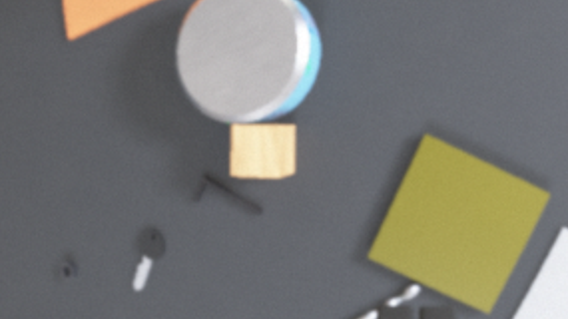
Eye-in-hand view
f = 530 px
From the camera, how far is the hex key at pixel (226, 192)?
It's 34.7 cm away.

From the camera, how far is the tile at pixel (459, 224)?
It's 29.9 cm away.

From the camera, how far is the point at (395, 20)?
It's 30.9 cm away.

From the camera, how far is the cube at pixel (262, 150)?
It's 30.9 cm away.

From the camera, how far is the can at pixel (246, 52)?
It's 30.3 cm away.

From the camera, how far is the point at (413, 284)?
It's 31.7 cm away.

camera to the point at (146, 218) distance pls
It's about 37.2 cm away.

